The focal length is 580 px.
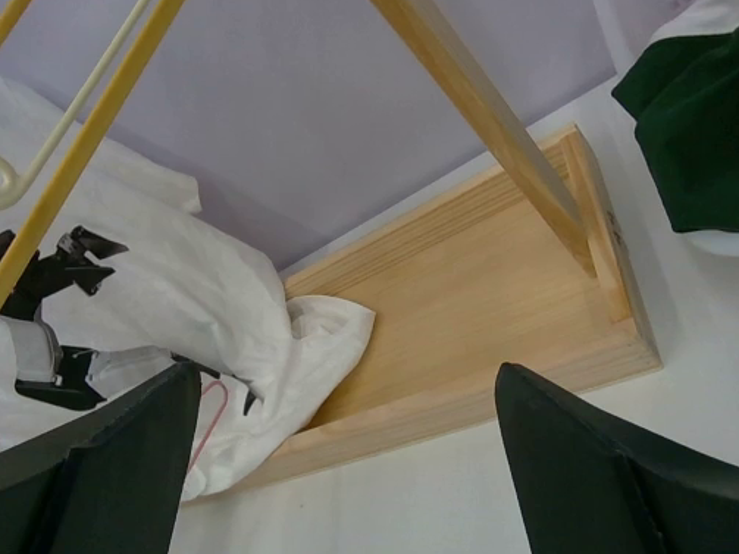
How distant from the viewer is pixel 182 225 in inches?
25.79

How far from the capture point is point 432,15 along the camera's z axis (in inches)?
13.21

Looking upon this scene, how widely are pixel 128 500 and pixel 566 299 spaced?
44.4 cm

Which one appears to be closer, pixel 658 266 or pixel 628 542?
pixel 628 542

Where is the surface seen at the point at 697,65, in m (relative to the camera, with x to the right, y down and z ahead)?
(0.202, -0.130, 0.364)

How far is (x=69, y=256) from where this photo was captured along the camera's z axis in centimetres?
58.5

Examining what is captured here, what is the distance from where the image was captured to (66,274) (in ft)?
1.883

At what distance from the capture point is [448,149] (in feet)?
2.246

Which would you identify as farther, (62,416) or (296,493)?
(296,493)

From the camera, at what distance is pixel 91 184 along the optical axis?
605 mm

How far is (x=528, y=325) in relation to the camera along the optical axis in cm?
50.1

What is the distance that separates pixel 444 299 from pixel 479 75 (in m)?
0.261

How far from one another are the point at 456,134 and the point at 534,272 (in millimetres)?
217

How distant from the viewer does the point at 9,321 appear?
0.510 m

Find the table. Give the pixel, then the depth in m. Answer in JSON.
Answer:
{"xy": [340, 504], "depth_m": 0.533}

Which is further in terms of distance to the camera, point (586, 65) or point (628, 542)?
point (586, 65)

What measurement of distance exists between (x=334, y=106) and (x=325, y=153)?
6.5cm

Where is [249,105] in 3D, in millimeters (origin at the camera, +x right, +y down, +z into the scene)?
(-133, -189, 639)
